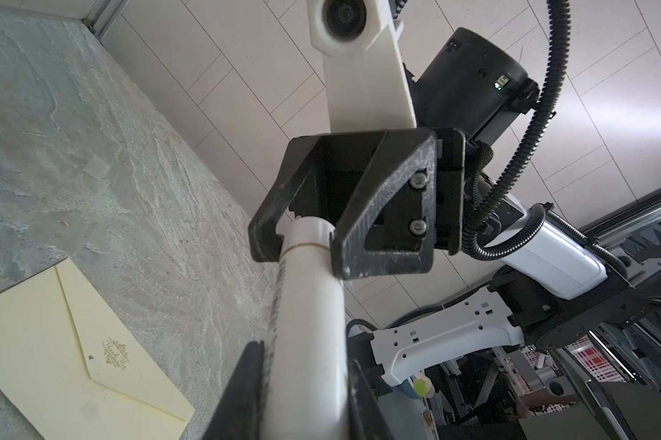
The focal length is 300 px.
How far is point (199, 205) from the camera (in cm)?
58.2
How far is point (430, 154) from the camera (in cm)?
14.2
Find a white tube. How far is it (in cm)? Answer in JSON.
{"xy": [308, 322], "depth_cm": 8.3}
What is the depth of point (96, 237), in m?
0.38
